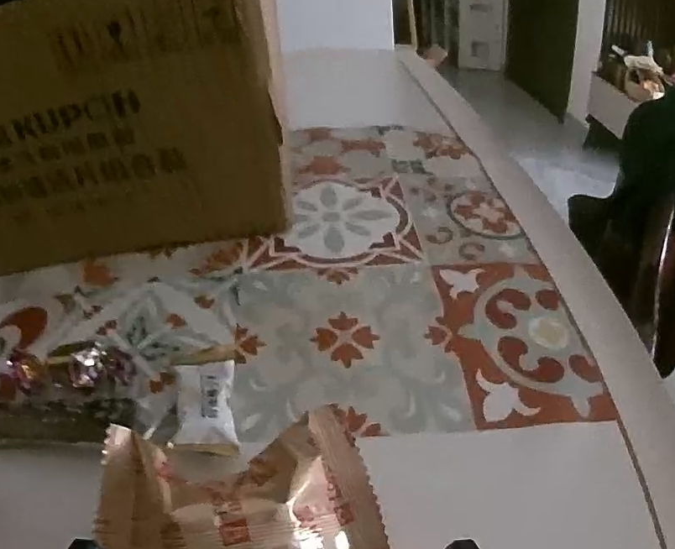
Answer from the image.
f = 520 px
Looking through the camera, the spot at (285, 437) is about 13.9 centimetres away.
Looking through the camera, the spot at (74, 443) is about 15.9 centimetres away.
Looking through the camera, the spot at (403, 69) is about 55.5 centimetres away.
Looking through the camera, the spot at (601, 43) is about 200.1 centimetres away.
